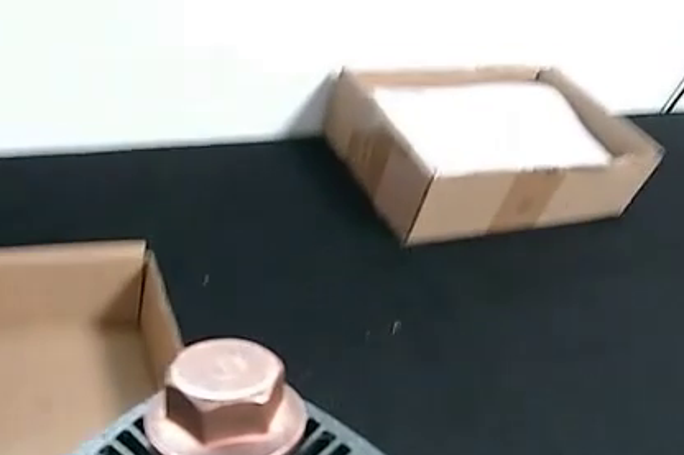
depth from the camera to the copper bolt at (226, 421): 10.5 centimeters
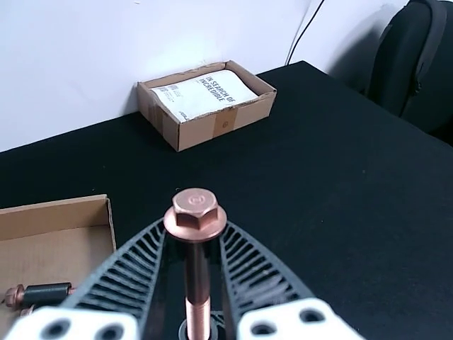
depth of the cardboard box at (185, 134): 48.0 centimeters
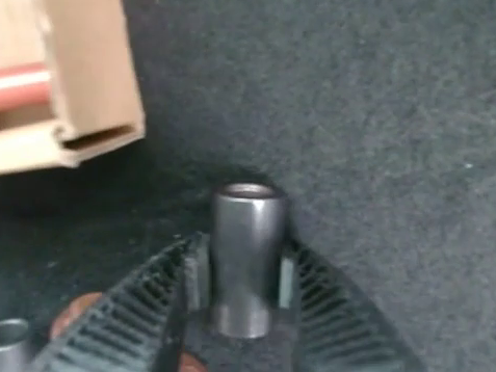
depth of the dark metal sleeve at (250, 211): 11.0 centimeters
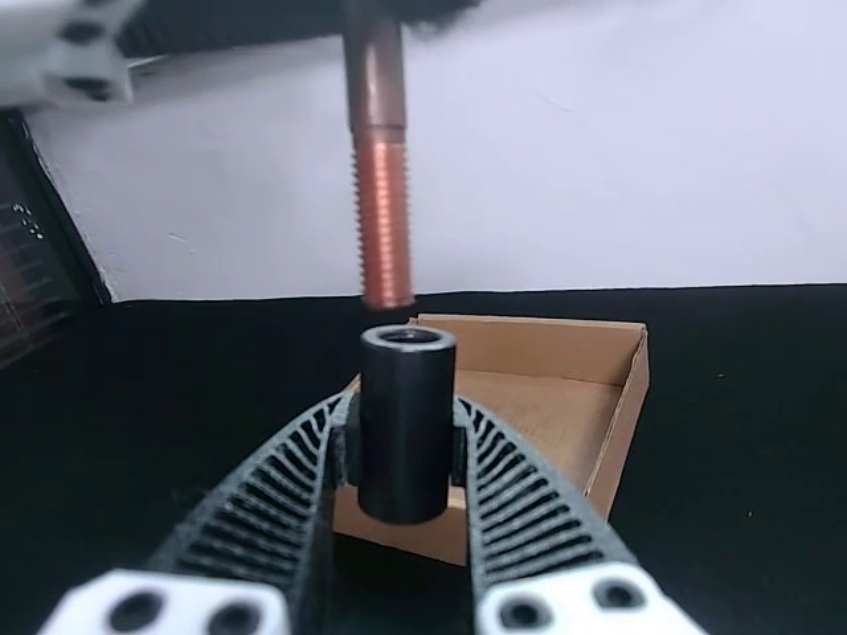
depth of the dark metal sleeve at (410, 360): 11.4 centimeters
